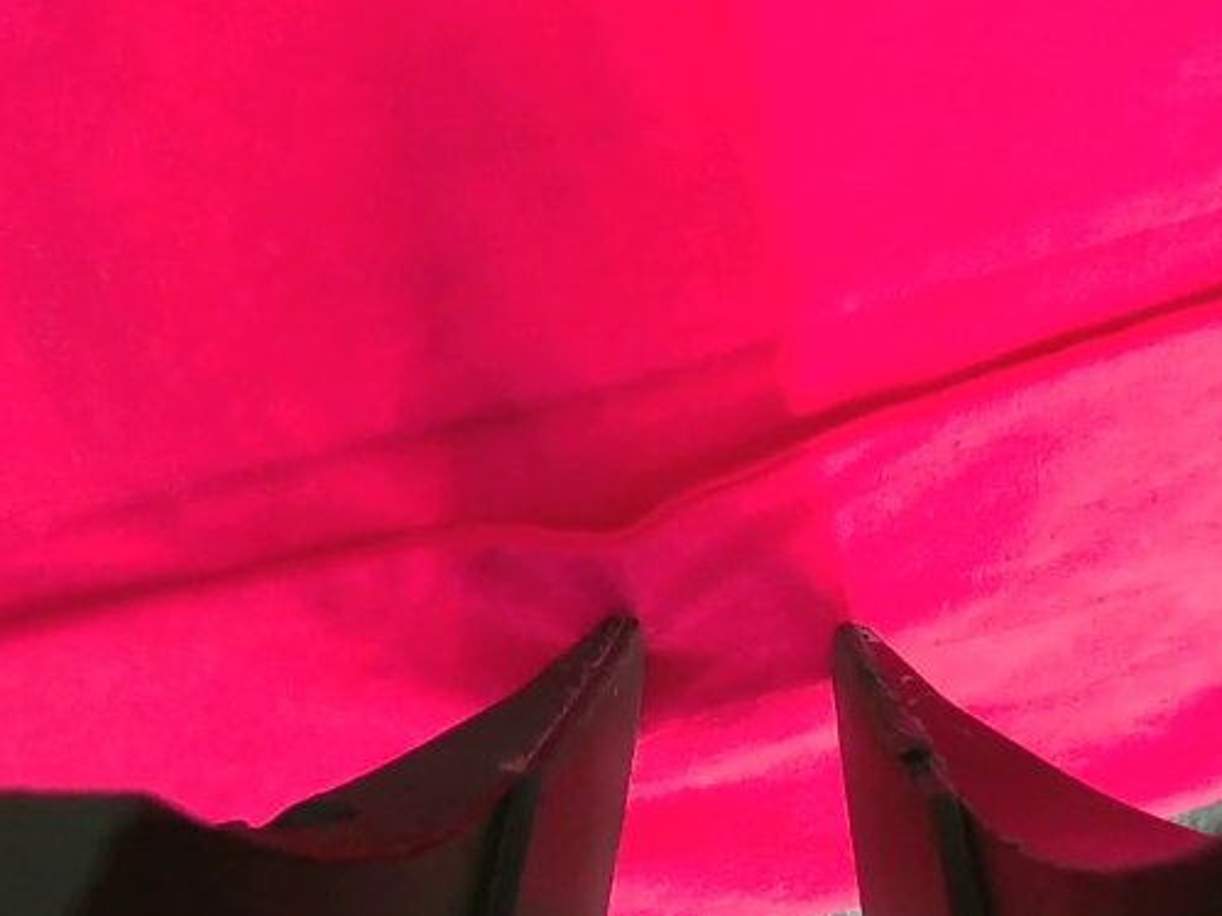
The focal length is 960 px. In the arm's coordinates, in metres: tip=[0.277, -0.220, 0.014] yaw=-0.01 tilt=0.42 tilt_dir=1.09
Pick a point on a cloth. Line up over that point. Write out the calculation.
Cloth: pixel (934, 226)
Going straight down, the gripper lands at: (724, 638)
Offset right in the image ≈ 0.028 m
Offset up in the image ≈ 0.062 m
Image right, in the arm's axes = (cos(yaw), sin(yaw)) = (cos(-0.01), sin(-0.01)) = (1.000, -0.010)
Image up, in the arm's axes = (-sin(yaw), cos(yaw)) = (0.010, 1.000)
Move = offset right * image right + offset up * image up = 0.028 * (1.000, -0.010) + 0.062 * (0.010, 1.000) = (0.029, 0.062) m
Goal = tip + move = (0.277, -0.220) + (0.029, 0.062) = (0.306, -0.158) m
Length of the move = sqrt(0.029^2 + 0.062^2) = 0.068 m
Lined up to begin with (within 0.02 m)? 0.068 >= 0.02, so no
